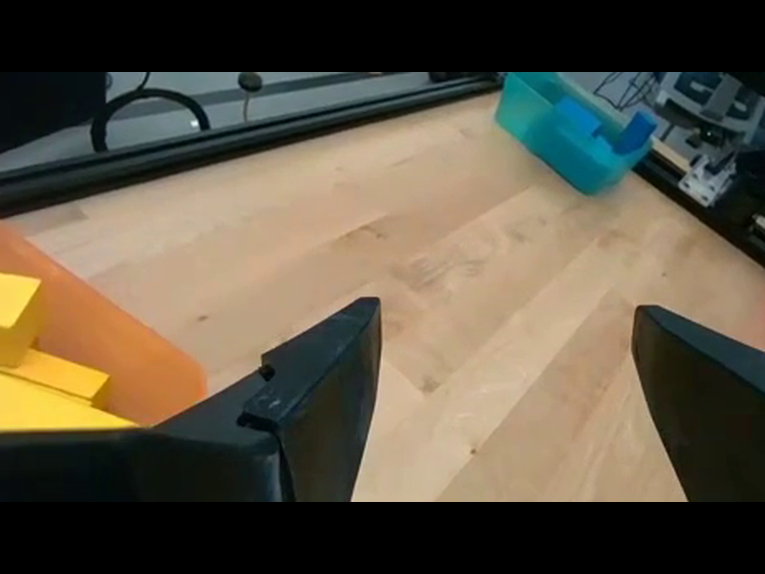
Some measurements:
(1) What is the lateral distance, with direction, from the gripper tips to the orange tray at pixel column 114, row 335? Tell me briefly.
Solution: 182 millimetres left, more or less.
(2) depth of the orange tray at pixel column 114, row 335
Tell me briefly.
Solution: 261 millimetres from the camera.
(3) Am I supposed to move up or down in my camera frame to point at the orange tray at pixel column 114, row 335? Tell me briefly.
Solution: Down, as the camera sees it.
